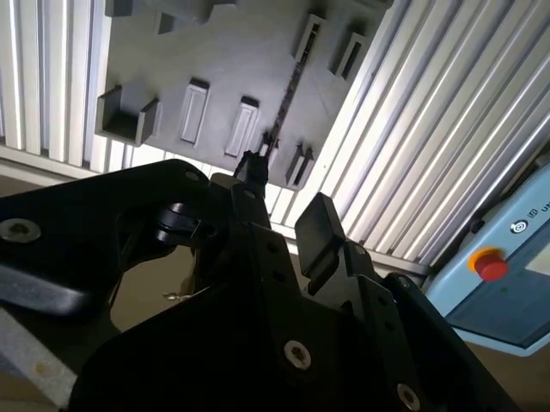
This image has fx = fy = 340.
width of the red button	2.9 centimetres.
